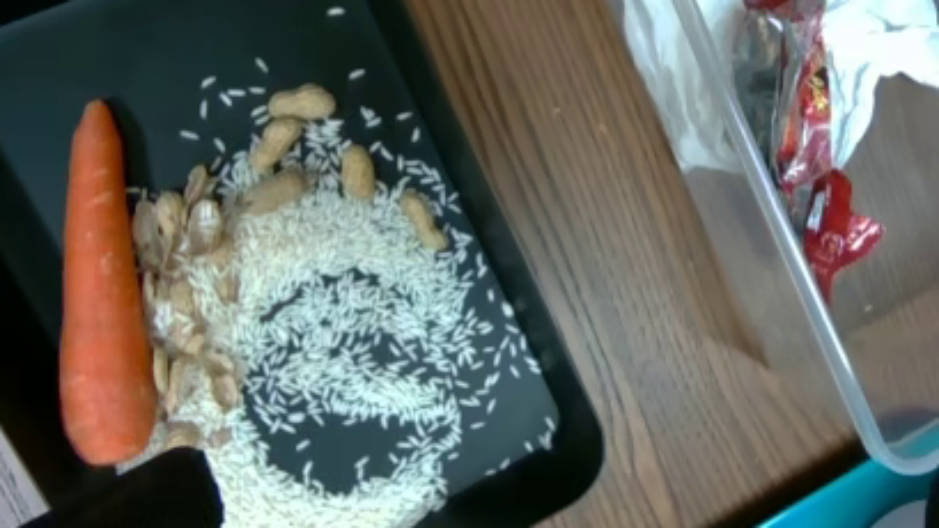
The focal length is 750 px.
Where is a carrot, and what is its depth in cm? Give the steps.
Location: (109, 398)
Opposite edges: (107, 111), (107, 462)
Size in the image = 462 - 111 = 351 px
True size ≈ 13.1 cm
Depth = focal length · true size / size in the image = 750 · 13.1 / 351 = 28.0 cm
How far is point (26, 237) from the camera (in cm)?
28.4
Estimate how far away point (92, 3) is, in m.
0.285
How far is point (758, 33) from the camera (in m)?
0.304
